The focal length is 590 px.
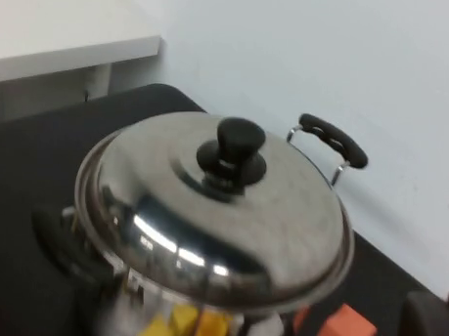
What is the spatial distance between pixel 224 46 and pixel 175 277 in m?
0.492

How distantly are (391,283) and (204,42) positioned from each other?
42.3 cm

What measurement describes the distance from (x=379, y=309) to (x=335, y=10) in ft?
1.086

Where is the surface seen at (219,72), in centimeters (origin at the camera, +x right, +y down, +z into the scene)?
(-0.7, -13.6, 84.6)

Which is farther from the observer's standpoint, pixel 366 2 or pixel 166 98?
pixel 166 98

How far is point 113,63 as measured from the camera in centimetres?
103.6

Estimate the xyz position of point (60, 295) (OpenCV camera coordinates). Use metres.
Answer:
(-0.145, 0.113, 0.519)

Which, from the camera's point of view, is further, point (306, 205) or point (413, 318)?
point (306, 205)

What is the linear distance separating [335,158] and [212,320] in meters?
0.368

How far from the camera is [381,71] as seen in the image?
2.127 feet

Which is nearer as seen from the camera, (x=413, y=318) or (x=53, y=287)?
(x=413, y=318)

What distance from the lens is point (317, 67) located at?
71.5cm

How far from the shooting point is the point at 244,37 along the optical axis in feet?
2.605

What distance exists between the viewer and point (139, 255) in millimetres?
402

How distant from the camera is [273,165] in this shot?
478mm

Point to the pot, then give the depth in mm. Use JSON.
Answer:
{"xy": [190, 334], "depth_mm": 425}

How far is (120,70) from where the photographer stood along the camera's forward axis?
102.9 centimetres

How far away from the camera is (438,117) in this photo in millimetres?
613
